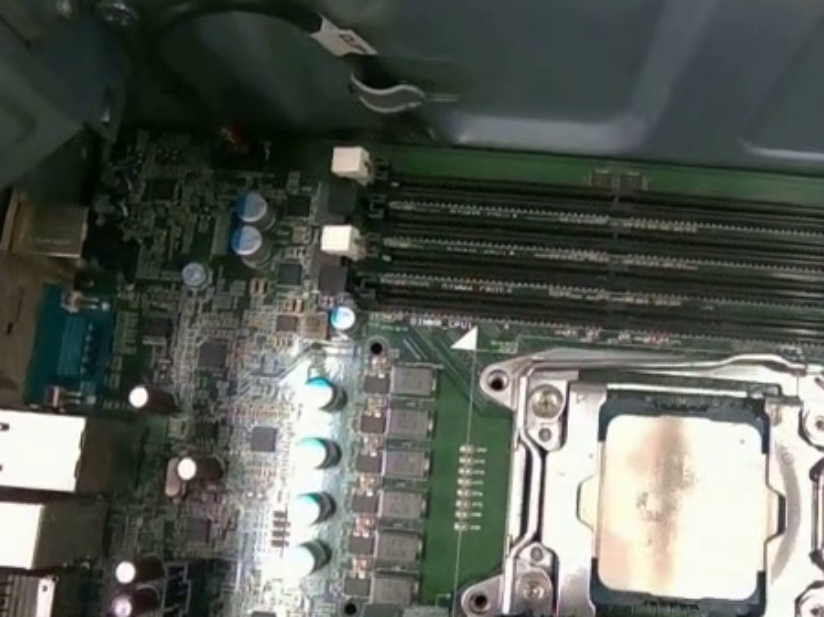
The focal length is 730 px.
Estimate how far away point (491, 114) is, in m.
0.192
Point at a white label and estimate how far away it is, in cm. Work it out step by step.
Pixel: (341, 41)
Edge pixels: (318, 30), (366, 54)
Apparent size = sqrt((366 - 318)**2 + (54 - 30)**2) = 54 px
Real size ~ 1.1 cm
Depth = focal length * real size / apparent size = 730 * 1.1 / 54 = 14.9 cm
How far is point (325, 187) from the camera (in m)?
0.200
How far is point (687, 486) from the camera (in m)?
0.180
